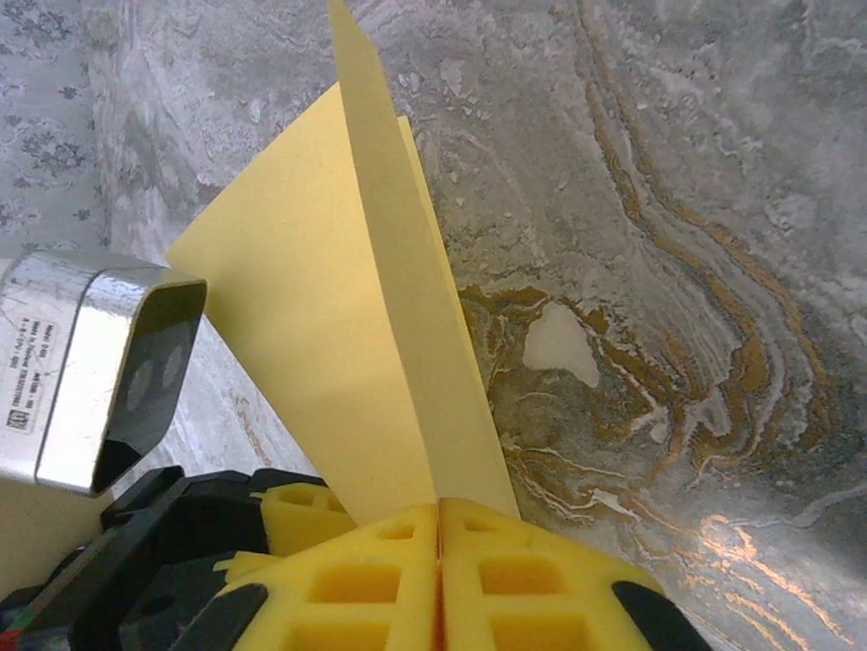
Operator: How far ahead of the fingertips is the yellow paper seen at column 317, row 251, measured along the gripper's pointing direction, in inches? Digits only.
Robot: 1.5
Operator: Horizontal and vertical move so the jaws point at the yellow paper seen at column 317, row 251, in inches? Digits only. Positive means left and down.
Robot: (1.0, -1.5)
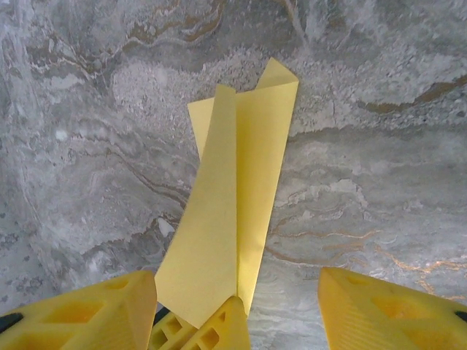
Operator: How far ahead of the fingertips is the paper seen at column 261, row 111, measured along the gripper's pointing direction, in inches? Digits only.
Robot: 3.2
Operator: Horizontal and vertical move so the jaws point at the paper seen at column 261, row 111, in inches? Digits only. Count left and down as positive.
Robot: (-0.5, -1.5)
